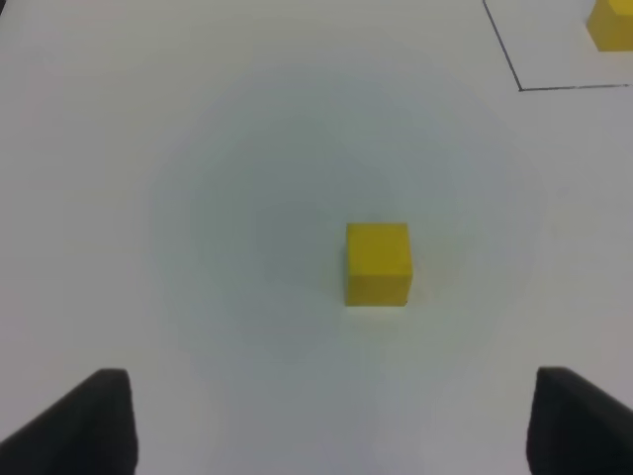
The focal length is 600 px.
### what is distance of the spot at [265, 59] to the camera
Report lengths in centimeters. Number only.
53.1

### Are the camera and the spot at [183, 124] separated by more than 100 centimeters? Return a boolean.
false

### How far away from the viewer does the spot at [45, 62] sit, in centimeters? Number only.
52.5

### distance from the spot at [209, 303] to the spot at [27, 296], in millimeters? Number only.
118

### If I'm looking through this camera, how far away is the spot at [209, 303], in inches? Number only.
15.5

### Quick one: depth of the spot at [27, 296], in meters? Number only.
0.394

